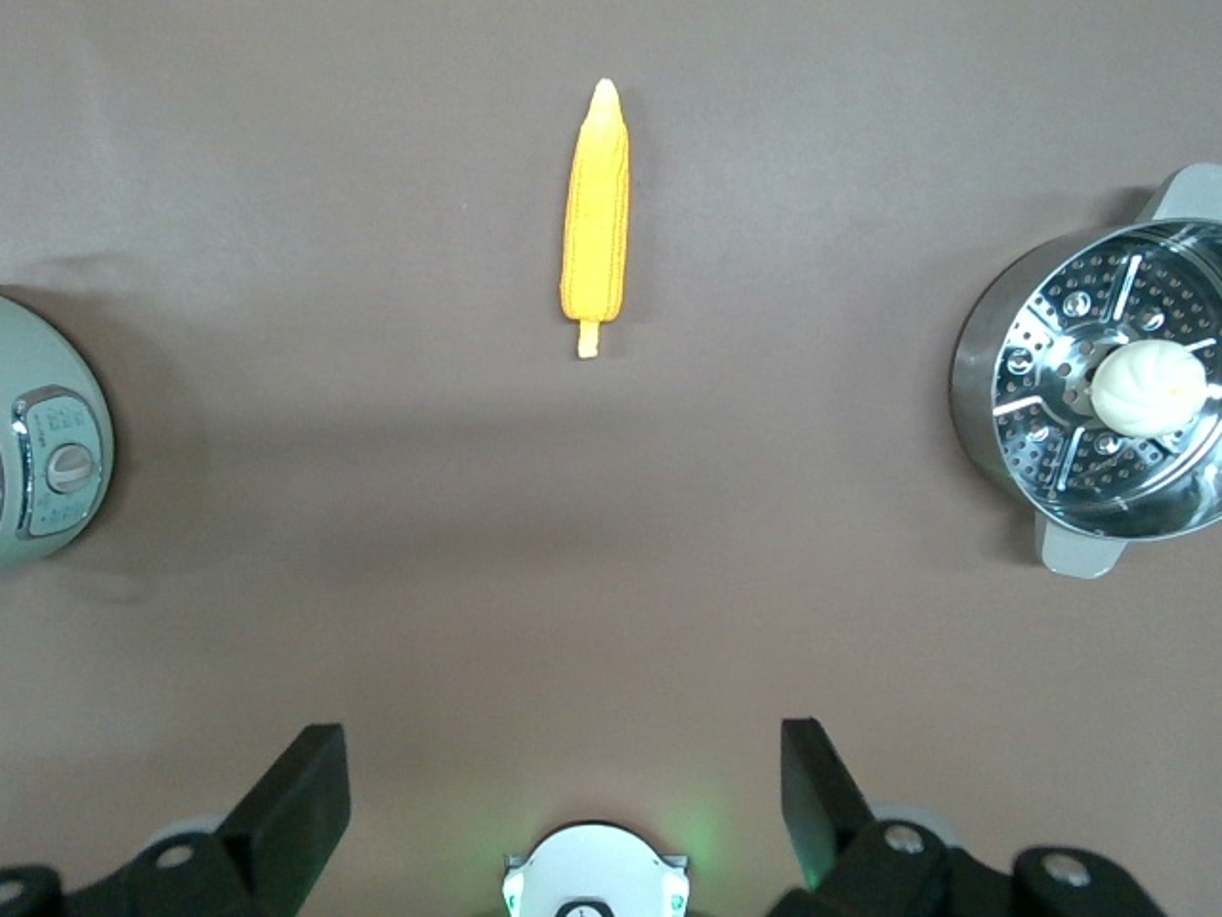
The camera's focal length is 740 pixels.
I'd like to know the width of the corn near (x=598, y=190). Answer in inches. 2.0 in wide.
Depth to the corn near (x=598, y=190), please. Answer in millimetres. The corn near (x=598, y=190) sits about 558 mm away.
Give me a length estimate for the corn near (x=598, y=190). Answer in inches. Approximately 8.3 in.
